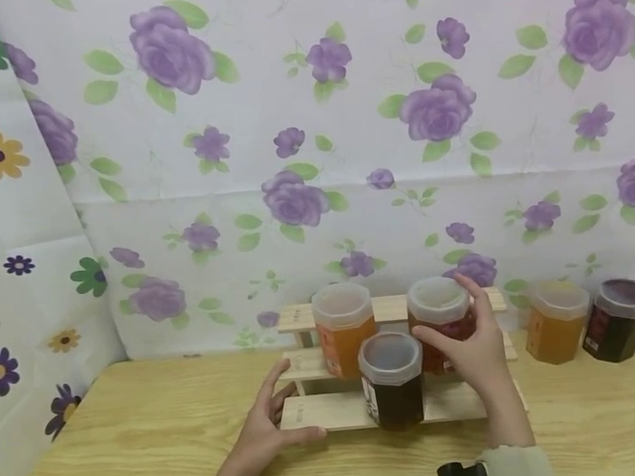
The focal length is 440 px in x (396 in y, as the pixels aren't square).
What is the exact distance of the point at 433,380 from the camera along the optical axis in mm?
527

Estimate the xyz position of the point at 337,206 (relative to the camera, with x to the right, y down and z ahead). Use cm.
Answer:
(2.7, -4.6, 58.3)

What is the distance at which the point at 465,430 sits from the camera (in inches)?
20.00

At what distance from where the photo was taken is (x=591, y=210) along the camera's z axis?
0.545 meters

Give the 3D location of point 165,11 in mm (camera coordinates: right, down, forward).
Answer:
(-150, -253, 489)

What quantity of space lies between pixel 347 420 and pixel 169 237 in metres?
0.348

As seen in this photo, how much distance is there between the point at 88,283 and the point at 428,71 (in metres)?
0.544

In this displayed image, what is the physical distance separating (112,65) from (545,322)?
607 millimetres

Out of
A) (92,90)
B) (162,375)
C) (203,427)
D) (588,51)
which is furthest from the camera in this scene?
(162,375)

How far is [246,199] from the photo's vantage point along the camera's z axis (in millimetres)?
583

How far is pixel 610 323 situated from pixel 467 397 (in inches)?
8.93

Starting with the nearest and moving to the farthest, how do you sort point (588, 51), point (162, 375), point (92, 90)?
1. point (588, 51)
2. point (92, 90)
3. point (162, 375)

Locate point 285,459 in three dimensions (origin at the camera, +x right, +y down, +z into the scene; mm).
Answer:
(-39, 303, 526)

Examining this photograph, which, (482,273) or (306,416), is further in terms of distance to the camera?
(482,273)

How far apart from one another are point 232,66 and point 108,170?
0.204m

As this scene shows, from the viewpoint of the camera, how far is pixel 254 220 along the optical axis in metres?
0.596

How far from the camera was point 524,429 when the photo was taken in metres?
0.374

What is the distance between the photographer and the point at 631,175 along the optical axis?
521 mm

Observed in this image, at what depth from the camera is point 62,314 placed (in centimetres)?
65.2

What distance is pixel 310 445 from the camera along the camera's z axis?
52.9cm

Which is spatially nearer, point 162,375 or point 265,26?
point 265,26

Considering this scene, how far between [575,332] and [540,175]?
244mm

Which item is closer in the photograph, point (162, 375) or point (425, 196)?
point (425, 196)
